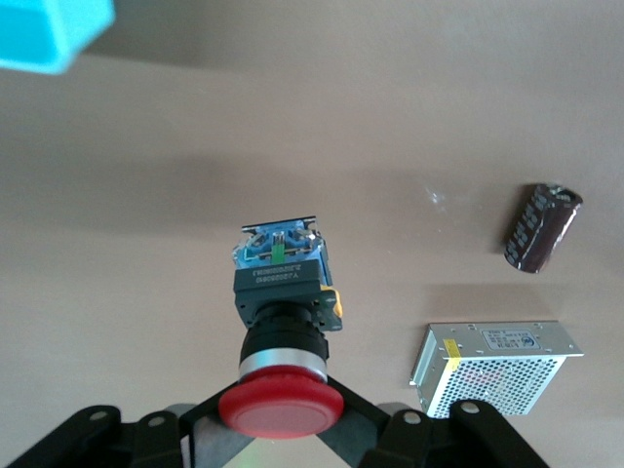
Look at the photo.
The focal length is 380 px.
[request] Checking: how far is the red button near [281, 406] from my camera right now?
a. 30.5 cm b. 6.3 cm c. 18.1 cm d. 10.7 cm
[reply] d.
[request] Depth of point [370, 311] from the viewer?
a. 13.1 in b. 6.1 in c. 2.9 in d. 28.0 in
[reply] a.
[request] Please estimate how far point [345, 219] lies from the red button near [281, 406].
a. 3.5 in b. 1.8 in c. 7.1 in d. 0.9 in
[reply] c.
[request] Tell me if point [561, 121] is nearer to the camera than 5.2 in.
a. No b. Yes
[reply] a.
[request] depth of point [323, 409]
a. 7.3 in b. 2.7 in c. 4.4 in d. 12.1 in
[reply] c.
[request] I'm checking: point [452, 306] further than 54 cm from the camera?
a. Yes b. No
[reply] b.
